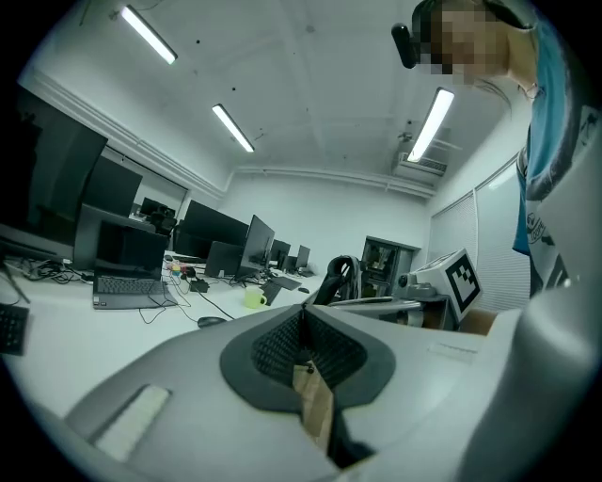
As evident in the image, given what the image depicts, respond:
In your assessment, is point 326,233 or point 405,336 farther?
point 326,233

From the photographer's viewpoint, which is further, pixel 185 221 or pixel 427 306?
pixel 185 221

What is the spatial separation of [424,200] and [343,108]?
8.028 feet

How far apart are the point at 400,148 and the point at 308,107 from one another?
181.4 cm

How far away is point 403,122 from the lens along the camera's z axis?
161.2 centimetres

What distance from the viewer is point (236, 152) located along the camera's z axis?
128.56 inches

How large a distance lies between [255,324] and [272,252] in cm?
199.5

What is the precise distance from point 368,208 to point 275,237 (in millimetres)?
2087

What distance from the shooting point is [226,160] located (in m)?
3.201

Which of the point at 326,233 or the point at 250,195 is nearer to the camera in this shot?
the point at 326,233

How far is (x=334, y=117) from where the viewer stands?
77.02 inches

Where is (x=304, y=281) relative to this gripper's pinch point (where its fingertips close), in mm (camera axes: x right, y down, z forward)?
(8, 499, 1622)

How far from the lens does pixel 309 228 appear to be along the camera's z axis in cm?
297.4

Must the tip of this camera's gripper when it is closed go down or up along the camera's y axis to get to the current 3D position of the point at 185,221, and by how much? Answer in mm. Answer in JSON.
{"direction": "up", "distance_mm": 157}

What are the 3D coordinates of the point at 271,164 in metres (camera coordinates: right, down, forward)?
(-0.824, -1.920, 3.414)

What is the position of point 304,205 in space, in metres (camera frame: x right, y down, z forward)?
(0.027, -0.711, 3.081)

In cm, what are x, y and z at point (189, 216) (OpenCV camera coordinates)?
(-73.0, -14.1, 76.8)

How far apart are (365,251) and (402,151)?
6.969 ft

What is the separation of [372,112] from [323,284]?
8.515 feet

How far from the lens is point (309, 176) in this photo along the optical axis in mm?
3018

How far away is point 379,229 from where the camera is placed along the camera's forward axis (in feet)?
8.666

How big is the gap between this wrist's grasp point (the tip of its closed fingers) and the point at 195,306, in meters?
0.607

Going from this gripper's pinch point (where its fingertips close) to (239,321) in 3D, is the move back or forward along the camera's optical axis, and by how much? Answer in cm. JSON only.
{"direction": "back", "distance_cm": 3.8}

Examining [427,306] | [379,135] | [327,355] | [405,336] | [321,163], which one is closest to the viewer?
[405,336]

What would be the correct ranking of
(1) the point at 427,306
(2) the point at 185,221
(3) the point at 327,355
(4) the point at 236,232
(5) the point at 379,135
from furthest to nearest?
(5) the point at 379,135, (4) the point at 236,232, (2) the point at 185,221, (1) the point at 427,306, (3) the point at 327,355

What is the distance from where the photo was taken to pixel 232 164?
344.7 centimetres

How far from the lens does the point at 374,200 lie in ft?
8.998
